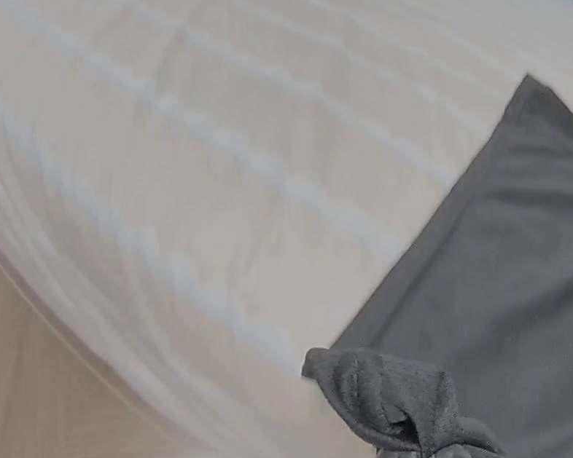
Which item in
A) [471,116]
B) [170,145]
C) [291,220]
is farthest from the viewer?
[471,116]

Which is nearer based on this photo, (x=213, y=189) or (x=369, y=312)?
(x=369, y=312)

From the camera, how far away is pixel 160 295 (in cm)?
20.7

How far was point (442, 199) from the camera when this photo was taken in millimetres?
221

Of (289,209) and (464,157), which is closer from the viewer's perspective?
(289,209)

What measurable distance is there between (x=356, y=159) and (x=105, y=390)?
523mm

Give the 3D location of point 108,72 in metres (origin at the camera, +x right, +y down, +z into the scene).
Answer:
(-0.133, -0.110, 0.270)

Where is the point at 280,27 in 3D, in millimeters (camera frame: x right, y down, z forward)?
(-14, -183, 336)

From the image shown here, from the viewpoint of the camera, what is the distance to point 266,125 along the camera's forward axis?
0.799 feet

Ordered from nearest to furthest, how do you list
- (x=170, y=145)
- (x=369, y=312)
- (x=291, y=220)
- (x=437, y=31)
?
(x=369, y=312), (x=291, y=220), (x=170, y=145), (x=437, y=31)

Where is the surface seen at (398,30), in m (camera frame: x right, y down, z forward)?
(0.108, -0.218, 0.374)

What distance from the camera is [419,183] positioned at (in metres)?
0.226

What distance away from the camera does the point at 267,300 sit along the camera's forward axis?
0.182 m

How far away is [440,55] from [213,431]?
0.401 m

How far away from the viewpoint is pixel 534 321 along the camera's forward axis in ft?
0.548

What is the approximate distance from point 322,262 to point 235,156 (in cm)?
8.4

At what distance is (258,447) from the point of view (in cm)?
23.9

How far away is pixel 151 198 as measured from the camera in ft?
0.697

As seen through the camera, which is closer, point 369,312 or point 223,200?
point 369,312

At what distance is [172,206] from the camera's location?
209 mm

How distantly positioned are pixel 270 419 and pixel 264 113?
186mm

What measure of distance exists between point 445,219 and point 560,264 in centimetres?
7.8

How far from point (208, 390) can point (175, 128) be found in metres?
0.159
